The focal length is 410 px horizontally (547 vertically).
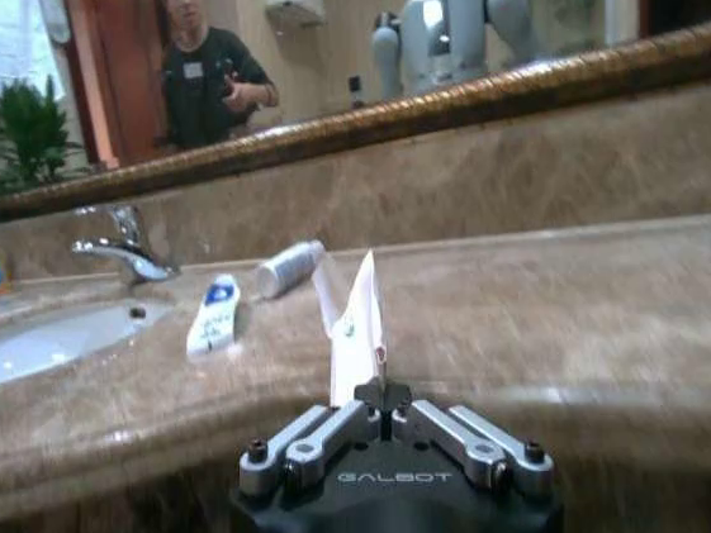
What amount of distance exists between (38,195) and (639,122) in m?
1.249

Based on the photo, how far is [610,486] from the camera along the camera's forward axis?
0.237 metres

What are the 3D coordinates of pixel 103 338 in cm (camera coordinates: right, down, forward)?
(-33.5, 7.2, 54.9)

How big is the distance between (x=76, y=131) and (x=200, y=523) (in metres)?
1.863

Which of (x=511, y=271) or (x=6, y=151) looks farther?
(x=6, y=151)

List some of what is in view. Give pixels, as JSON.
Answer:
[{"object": "packet", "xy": [359, 322]}]

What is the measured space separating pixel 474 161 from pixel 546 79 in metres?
0.127

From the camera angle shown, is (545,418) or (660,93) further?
(660,93)

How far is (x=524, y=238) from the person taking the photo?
1.969ft

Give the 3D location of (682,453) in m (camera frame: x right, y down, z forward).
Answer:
(0.178, 0.076, 0.222)

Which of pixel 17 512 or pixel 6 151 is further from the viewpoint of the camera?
pixel 6 151

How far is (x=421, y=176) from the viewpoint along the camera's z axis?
0.659 m

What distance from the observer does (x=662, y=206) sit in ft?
1.781

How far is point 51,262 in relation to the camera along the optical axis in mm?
1071

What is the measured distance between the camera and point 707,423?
0.216 m

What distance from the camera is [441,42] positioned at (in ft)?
4.523

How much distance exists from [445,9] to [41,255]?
1.315 meters

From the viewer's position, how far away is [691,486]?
0.223m
